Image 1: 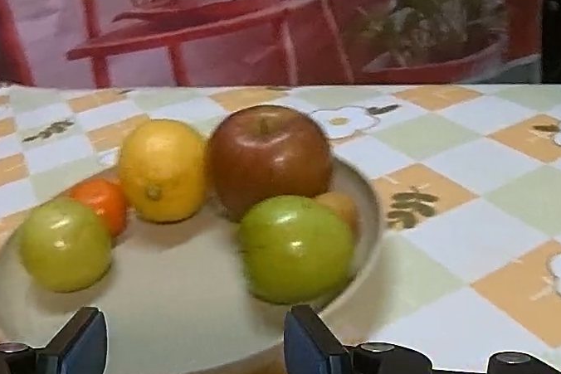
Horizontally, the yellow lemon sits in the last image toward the left.
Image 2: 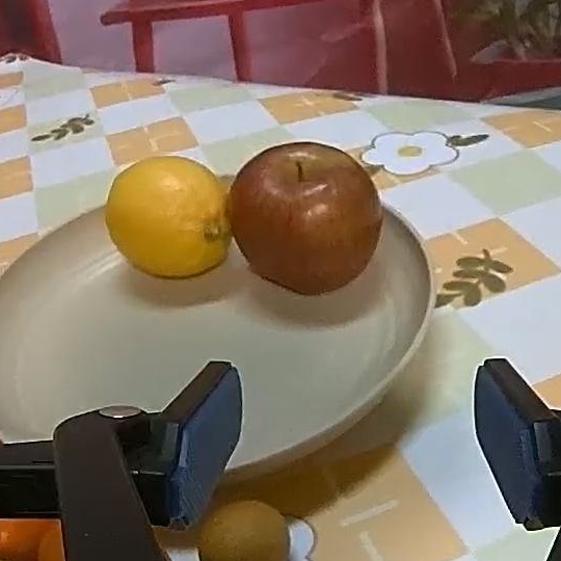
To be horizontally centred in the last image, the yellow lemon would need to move right.
